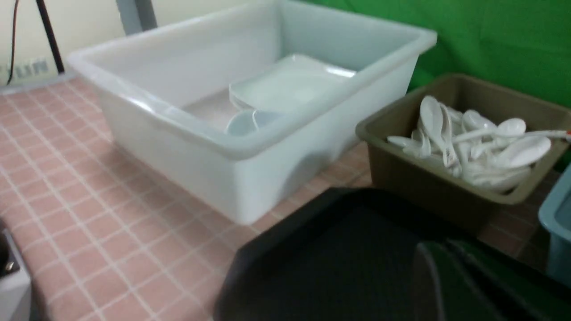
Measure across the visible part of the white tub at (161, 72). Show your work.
Actual span ≈ 53.3 cm
Edge pixels: (124, 147), (413, 68)
Span in the image = √((413 − 124)² + (147 − 68)²) = 300 px
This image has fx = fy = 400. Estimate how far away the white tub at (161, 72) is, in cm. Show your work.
Distance = focal length × actual span ÷ span in the image = 400 × 53.3 ÷ 300 = 71.1 cm
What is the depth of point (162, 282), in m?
0.465
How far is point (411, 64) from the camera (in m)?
0.744
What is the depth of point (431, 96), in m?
0.711
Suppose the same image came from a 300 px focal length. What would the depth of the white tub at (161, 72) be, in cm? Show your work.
Distance = focal length × actual span ÷ span in the image = 300 × 53.3 ÷ 300 = 53.3 cm
